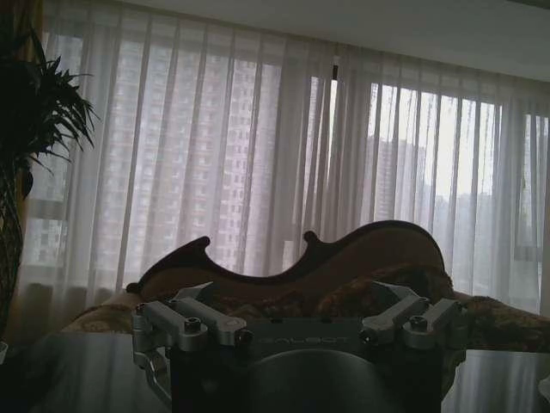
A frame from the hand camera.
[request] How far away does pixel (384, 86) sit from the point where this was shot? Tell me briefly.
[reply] It's about 2.50 m away.
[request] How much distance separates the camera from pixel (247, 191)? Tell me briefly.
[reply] It's 2.28 m away.
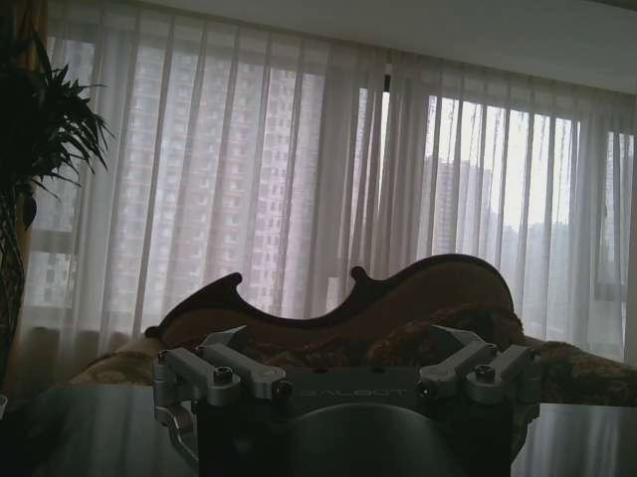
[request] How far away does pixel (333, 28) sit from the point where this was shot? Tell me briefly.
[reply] It's about 2.10 m away.
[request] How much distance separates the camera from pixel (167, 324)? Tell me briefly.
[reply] It's 1.58 m away.
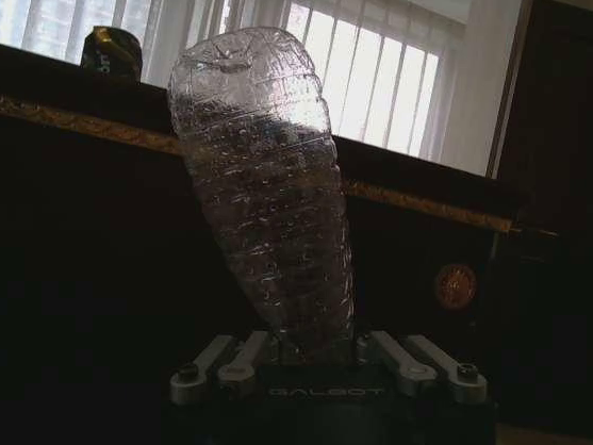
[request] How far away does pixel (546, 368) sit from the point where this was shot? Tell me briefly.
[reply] It's about 1.71 m away.
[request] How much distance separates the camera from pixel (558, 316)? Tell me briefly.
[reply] It's 1.70 m away.
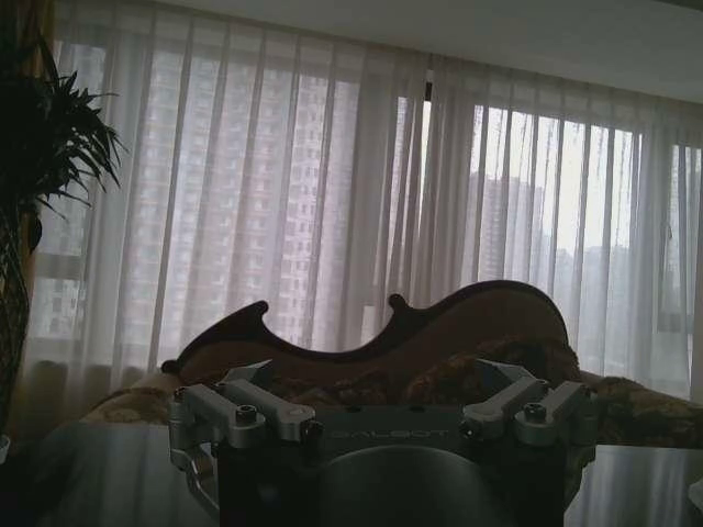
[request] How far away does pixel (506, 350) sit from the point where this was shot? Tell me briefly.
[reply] It's about 1.55 m away.
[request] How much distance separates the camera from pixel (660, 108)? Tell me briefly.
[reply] It's 2.67 m away.
